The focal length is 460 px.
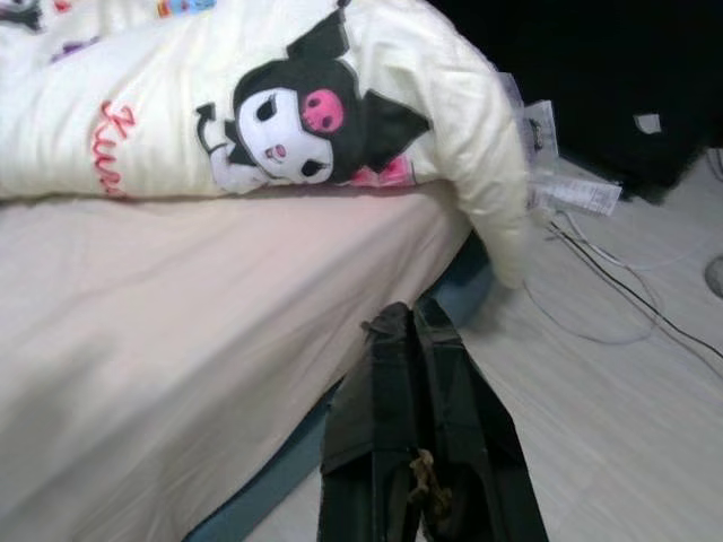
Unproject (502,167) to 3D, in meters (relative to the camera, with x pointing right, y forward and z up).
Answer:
(0.131, 0.430, 0.092)

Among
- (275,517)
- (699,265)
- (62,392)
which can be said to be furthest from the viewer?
(699,265)

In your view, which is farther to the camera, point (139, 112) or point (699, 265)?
point (699, 265)

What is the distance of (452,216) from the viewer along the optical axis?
0.518 metres

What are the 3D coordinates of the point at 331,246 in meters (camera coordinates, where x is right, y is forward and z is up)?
(-0.031, 0.450, 0.018)

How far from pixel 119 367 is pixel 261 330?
12.4cm

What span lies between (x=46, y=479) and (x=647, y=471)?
31.90 inches

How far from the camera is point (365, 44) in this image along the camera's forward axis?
0.429 m

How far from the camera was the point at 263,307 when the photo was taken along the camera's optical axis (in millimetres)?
419

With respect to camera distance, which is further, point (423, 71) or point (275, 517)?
point (275, 517)

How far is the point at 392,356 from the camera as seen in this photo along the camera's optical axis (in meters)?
0.081

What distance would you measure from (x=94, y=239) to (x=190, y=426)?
22.3 cm

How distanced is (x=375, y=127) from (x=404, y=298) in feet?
0.690

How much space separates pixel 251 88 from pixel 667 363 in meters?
0.835

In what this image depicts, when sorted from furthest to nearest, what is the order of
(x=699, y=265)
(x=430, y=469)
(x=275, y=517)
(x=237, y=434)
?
(x=699, y=265) → (x=275, y=517) → (x=237, y=434) → (x=430, y=469)

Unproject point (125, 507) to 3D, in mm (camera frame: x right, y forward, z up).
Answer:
(-205, 393, -210)

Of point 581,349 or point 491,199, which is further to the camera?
point 581,349

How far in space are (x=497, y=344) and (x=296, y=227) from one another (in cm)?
54.8

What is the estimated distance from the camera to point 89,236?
0.473 metres

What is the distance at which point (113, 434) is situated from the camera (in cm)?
36.3

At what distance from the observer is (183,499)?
0.447 m

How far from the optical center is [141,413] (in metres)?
0.372

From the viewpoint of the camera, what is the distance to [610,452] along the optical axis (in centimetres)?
74.6
